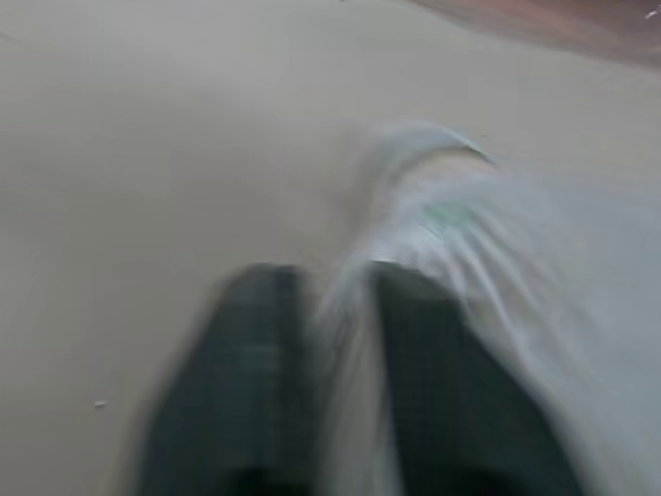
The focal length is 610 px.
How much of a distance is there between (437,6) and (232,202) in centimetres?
13.2

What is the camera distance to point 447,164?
0.468ft

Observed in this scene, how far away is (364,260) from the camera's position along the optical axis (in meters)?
0.114

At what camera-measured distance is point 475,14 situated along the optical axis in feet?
0.728

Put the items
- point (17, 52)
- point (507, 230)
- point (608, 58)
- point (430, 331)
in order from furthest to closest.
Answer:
point (608, 58) > point (17, 52) > point (507, 230) > point (430, 331)

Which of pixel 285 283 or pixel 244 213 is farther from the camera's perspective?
pixel 244 213

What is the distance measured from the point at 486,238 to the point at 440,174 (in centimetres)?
2.8

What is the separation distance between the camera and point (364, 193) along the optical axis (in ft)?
0.444

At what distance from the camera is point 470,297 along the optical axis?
10.2cm

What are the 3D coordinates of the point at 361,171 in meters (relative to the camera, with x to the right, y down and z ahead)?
(0.007, -0.018, 0.145)

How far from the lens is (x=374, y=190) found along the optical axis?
136 mm

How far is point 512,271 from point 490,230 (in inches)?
0.40

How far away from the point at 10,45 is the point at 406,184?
0.117 metres

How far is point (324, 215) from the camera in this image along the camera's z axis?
0.131 meters

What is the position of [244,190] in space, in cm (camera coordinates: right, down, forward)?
(-2.0, -1.3, 13.8)

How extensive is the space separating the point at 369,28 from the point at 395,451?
17.5cm

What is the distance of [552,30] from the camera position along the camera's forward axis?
22.7 centimetres

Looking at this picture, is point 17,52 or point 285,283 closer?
point 285,283

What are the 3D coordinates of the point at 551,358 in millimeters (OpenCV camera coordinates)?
(33, 17, 97)

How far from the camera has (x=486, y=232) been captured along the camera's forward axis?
0.375 ft

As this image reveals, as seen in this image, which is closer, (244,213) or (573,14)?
(244,213)

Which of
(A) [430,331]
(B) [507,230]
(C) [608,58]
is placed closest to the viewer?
(A) [430,331]
